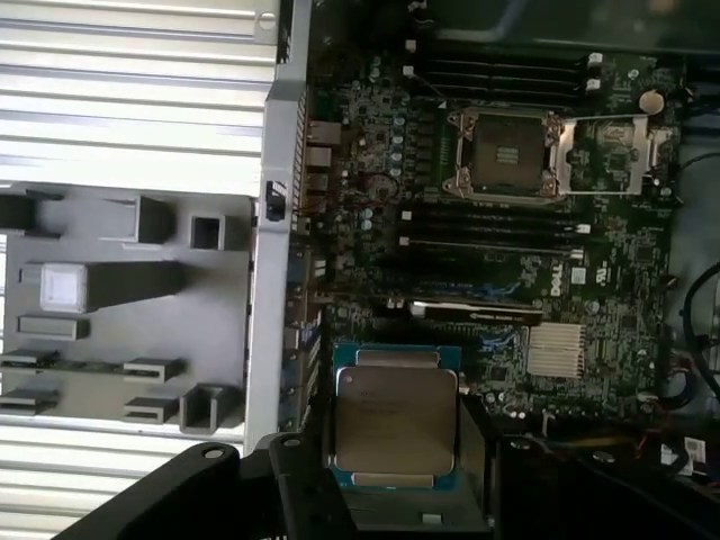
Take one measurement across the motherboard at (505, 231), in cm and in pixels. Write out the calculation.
Actual size ≈ 30.4 cm
Opposite edges: (307, 220), (668, 241)
Size in pixels = √((668 − 307)² + (241 − 220)²) = 362 px
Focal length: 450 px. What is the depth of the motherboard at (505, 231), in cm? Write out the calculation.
Depth = focal length × actual size ÷ size in pixels = 450 × 30.4 ÷ 362 = 37.8 cm
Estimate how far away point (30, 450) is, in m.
0.409
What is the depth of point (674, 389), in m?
0.378
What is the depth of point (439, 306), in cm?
30.3
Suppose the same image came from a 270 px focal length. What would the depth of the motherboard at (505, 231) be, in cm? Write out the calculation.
Depth = focal length × actual size ÷ size in pixels = 270 × 30.4 ÷ 362 = 22.7 cm
